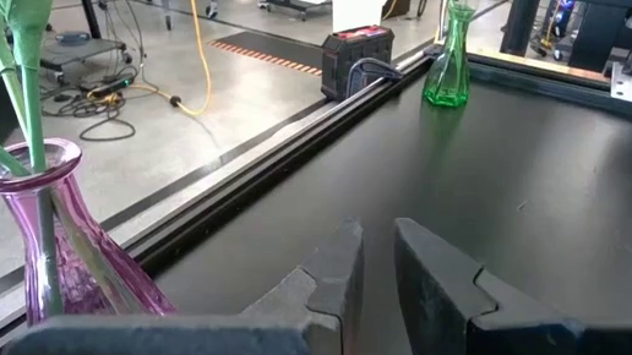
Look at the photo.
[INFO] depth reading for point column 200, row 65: 2.9 m
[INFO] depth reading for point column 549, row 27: 3.3 m
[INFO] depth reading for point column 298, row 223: 0.3 m
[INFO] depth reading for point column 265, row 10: 4.3 m
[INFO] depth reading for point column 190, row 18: 3.9 m
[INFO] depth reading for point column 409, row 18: 4.1 m
